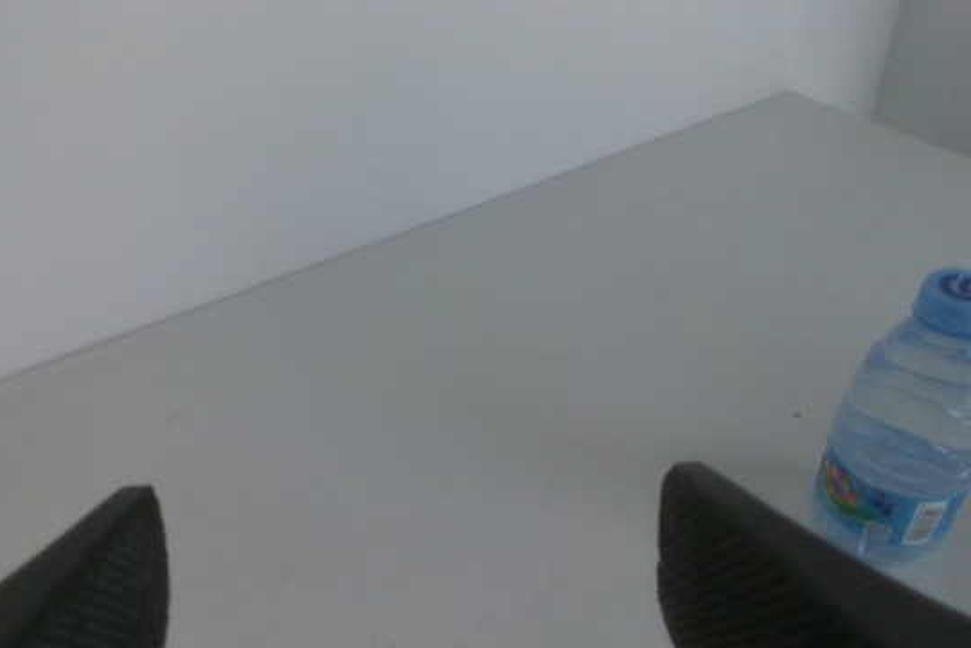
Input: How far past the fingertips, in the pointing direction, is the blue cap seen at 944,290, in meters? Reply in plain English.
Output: Along the gripper's pointing direction, the blue cap seen at 944,290 lies ahead of the fingertips by 0.24 meters.
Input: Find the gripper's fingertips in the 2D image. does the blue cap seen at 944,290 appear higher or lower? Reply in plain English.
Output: The blue cap seen at 944,290 is higher in the 2D image.
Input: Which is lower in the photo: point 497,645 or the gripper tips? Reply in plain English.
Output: Point 497,645 is lower in the photo.
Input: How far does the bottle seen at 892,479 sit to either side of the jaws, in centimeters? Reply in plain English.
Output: Measured left/right from the fingertips, the bottle seen at 892,479 sits 23 centimeters to the right.
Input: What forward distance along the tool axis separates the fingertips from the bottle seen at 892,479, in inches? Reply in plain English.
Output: In the pointing direction, the distance still to close between the jaws and the bottle seen at 892,479 is 9 inches.
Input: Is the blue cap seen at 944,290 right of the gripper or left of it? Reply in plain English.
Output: Aligning the TCP with the blue cap seen at 944,290 requires a shift to the right.
